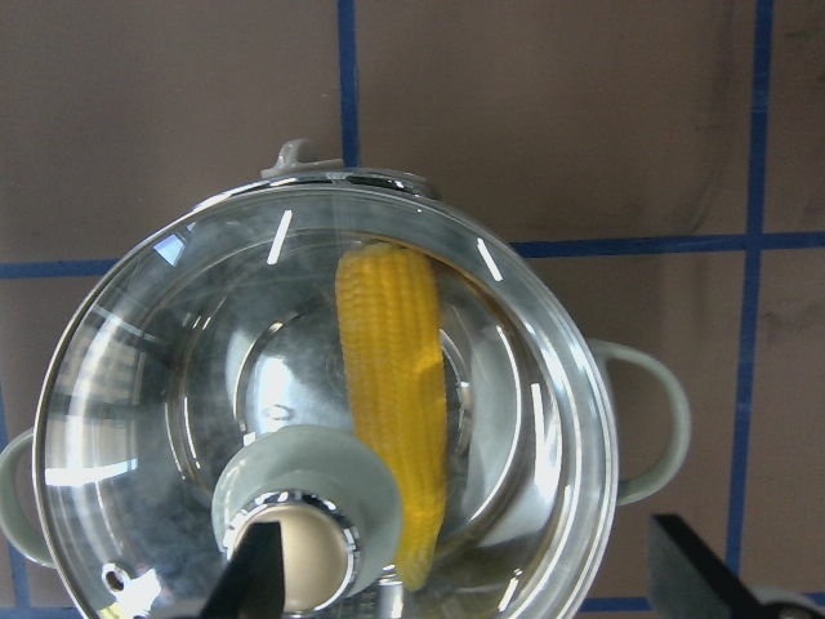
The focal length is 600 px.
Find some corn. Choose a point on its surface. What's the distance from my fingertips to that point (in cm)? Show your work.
Where the fingertips would meet: at (460, 529), depth ≈ 16.0 cm
Corn: at (384, 283), depth ≈ 27.4 cm
Forward = object depth - fingertip depth = 27.4 - 16.0 = 11.4 cm
Right of the fingertips ≈ -2.7 cm
Down from the fingertips ≈ -7.0 cm
Total distance = sqrt(forward^2 + right^2 + down^2) = sqrt(11.4^2 + (-2.7)^2 + (-7.0)^2) = 13.6 cm
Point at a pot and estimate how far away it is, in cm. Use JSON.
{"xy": [322, 357], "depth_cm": 33.3}
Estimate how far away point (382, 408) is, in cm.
28.4
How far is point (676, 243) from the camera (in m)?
0.361
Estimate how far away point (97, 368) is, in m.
0.246
